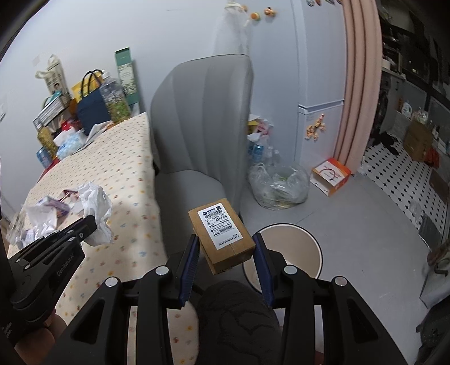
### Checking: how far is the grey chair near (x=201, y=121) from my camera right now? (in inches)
23.7

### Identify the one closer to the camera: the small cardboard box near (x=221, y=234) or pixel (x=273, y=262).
pixel (x=273, y=262)

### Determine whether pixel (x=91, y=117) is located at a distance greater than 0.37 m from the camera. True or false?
True

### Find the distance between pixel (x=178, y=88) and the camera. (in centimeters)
58.9

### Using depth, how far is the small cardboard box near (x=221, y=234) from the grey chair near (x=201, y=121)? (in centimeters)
56.1

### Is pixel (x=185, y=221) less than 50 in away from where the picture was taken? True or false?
True

